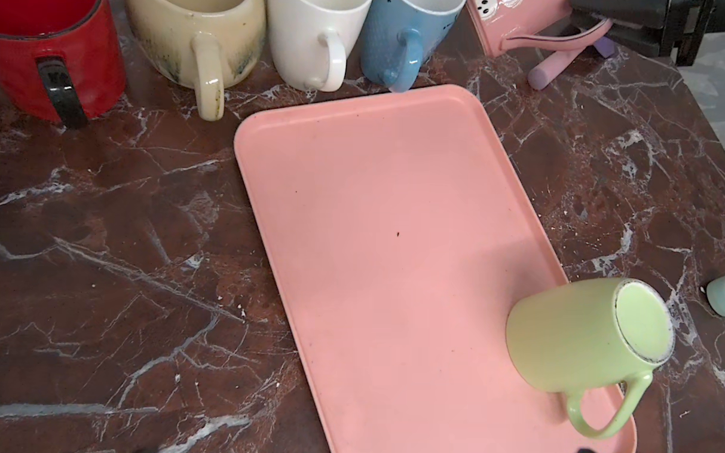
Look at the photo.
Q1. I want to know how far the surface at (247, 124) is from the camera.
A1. around 350 mm

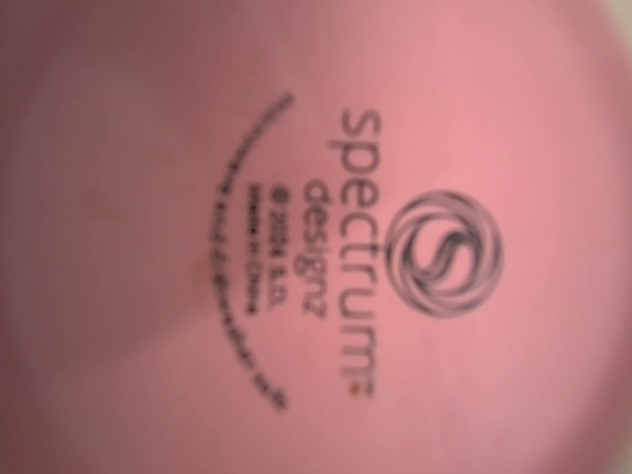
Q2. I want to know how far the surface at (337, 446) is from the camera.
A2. around 65 mm

